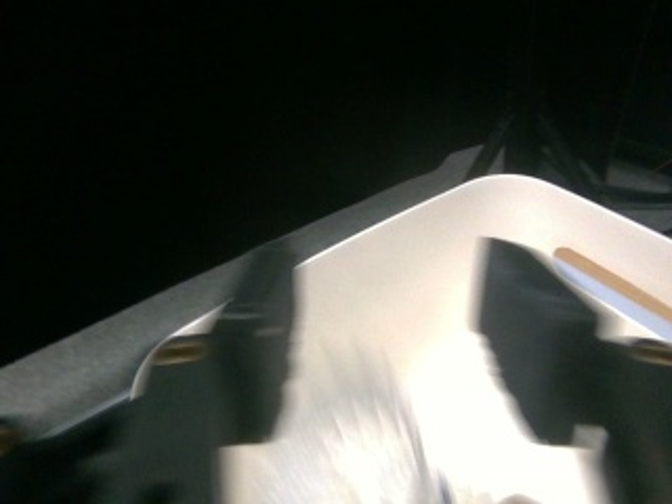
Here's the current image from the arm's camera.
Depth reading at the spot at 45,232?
1.048m.
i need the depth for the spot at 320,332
0.290m or so.
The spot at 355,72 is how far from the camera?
Close to 1.243m.
